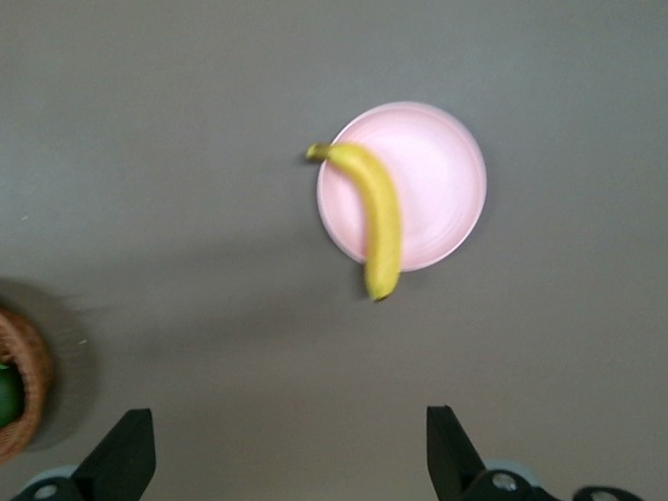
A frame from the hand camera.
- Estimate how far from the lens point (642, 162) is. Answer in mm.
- 567 mm
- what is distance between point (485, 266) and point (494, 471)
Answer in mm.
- 507 mm
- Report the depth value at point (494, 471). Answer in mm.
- 111 mm
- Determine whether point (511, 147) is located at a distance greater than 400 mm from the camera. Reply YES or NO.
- YES
